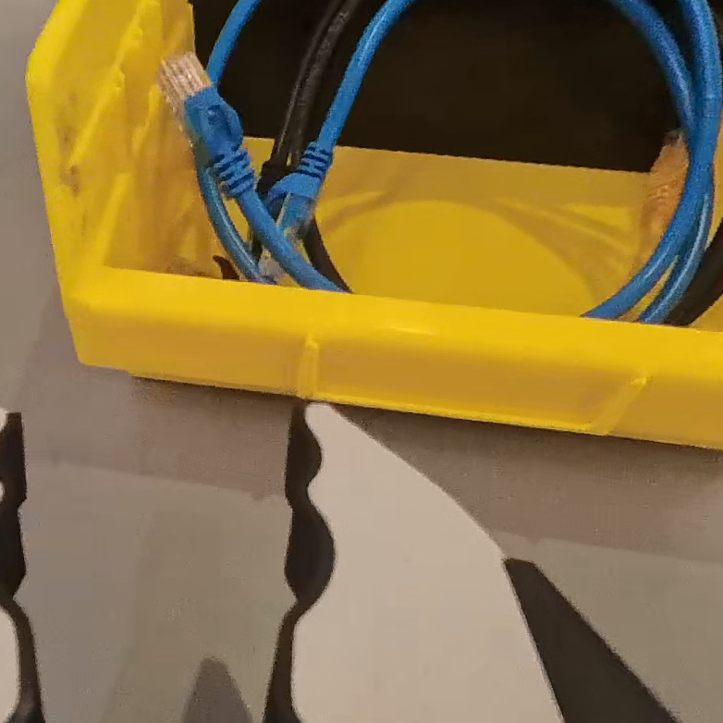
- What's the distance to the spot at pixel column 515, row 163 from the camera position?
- about 13.1 inches
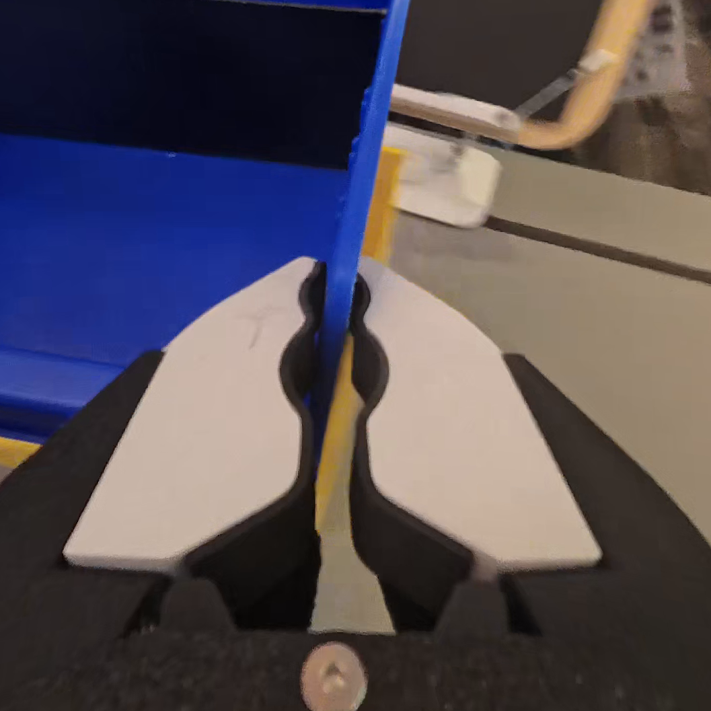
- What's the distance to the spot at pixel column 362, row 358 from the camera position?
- about 4.1 inches
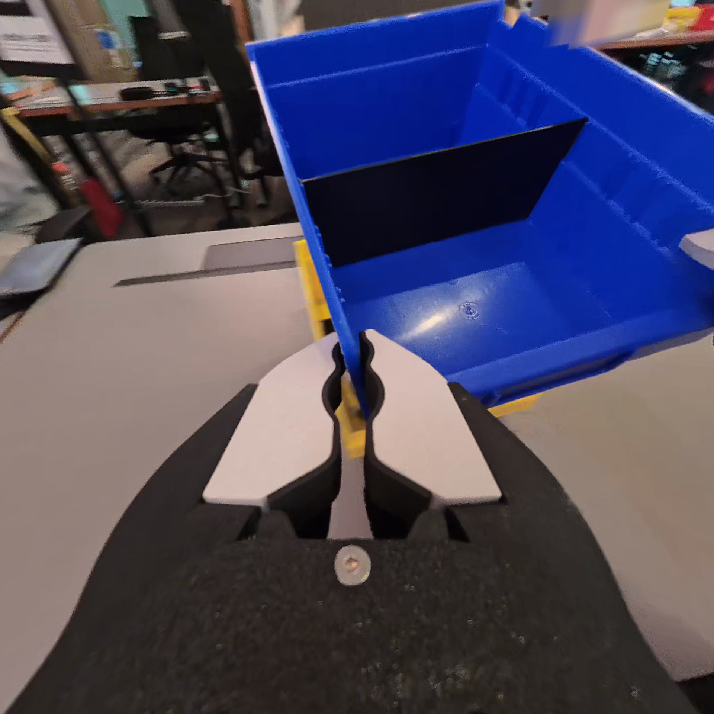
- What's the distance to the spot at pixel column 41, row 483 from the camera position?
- about 12.5 inches
